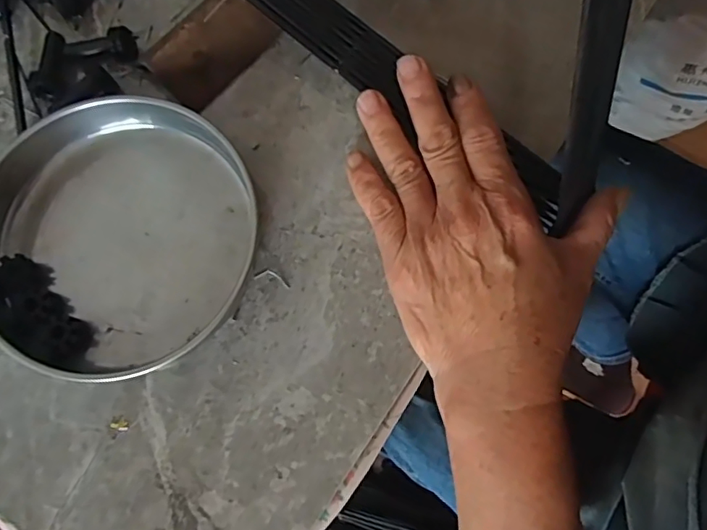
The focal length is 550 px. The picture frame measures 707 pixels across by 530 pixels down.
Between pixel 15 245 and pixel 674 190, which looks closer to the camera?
pixel 15 245

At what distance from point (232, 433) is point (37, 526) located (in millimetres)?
100

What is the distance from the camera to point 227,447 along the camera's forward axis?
0.271m

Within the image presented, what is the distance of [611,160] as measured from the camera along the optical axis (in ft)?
1.574

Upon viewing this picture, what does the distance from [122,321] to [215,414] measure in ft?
0.225

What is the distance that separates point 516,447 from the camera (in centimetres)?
22.6

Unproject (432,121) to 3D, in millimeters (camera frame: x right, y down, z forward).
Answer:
(39, -71, 270)

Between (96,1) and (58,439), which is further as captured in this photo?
(96,1)

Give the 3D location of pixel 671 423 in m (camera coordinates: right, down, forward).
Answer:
(0.230, 0.115, 0.385)

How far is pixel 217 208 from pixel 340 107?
88 mm

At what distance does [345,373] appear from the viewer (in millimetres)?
274

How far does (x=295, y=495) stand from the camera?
0.860 ft

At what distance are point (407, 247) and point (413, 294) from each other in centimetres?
2.3

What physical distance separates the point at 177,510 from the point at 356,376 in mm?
106

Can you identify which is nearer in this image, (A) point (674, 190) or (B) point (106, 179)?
(B) point (106, 179)

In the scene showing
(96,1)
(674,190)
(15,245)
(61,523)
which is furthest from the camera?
(674,190)

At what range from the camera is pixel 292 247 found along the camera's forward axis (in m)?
0.291

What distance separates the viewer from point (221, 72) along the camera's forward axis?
307 mm

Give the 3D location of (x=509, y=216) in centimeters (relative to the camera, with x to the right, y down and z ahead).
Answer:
(7.1, -2.2, 24.5)

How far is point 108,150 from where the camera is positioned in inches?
12.03

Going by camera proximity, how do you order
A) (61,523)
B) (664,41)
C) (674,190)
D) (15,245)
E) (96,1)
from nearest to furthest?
(61,523), (15,245), (96,1), (674,190), (664,41)

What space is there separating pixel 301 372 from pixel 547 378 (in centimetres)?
11.8

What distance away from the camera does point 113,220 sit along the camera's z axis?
299mm
